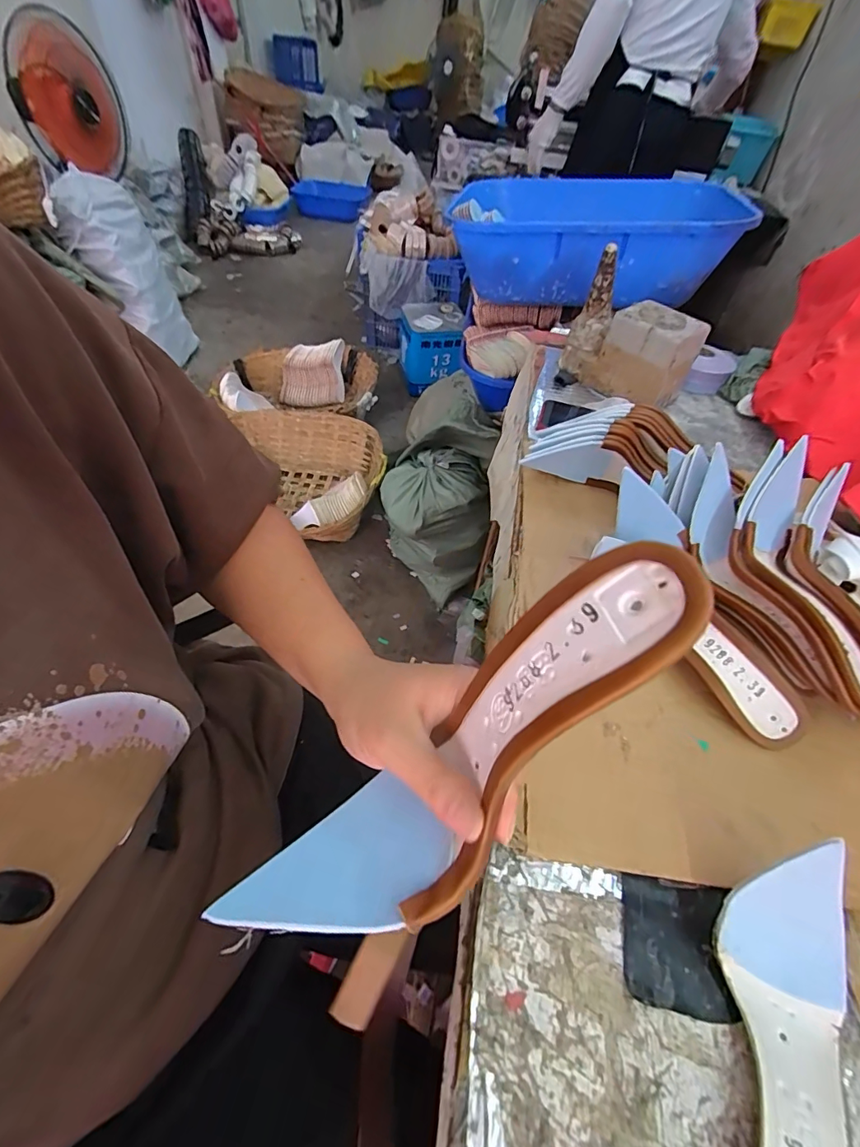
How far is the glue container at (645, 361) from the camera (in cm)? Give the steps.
Edges: (662, 305), (612, 397)
Actual size ~ 16.4 cm
Size in the image = sqrt((662 - 612)**2 + (397 - 305)**2) = 105 px
Focal length ~ 460 px
Depth = focal length * actual size / size in the image = 460 * 16.4 / 105 = 71.8 cm
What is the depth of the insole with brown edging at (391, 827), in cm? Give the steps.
Edges: (285, 933), (693, 557)
Actual size ~ 22.7 cm
Size in the image = sqrt((693 - 285)**2 + (933 - 557)**2) = 555 px
Depth = focal length * actual size / size in the image = 460 * 22.7 / 555 = 18.8 cm
